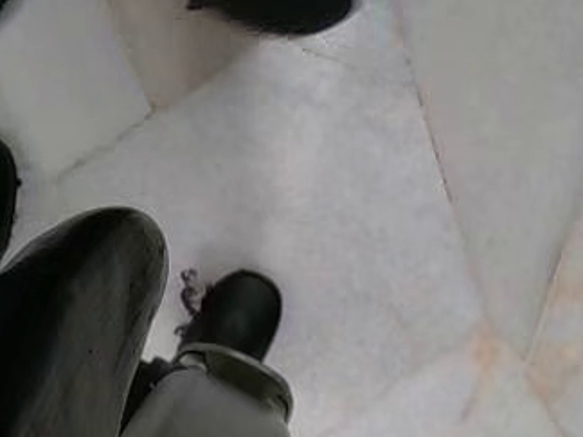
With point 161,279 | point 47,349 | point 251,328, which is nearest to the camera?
point 47,349

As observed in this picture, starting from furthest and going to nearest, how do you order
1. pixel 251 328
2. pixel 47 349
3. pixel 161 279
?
1. pixel 251 328
2. pixel 161 279
3. pixel 47 349

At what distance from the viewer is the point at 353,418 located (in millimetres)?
653

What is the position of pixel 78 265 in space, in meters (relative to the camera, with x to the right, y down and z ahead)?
(-0.023, 0.005, 0.078)

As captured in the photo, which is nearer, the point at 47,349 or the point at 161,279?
the point at 47,349

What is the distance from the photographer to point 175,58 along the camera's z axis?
2.020 ft

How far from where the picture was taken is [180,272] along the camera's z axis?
0.632m

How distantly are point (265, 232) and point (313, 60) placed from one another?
15.3cm

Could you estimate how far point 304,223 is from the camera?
63.6cm

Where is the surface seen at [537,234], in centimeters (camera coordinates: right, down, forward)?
(21.8, 1.5, 65.3)

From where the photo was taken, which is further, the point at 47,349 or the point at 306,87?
the point at 306,87

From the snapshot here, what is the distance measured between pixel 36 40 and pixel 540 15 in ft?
1.400

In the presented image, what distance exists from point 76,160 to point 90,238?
1.833 ft

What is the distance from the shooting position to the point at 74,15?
1.992ft

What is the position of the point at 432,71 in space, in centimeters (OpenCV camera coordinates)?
(12.0, -12.6, 63.1)

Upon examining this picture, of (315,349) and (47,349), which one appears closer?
(47,349)

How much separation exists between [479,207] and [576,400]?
20.4cm

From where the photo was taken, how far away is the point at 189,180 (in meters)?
0.626

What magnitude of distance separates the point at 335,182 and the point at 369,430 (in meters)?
0.226

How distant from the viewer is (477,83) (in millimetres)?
636

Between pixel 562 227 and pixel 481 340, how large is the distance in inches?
4.90

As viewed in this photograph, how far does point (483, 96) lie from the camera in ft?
2.090

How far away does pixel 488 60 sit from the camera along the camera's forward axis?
24.98 inches
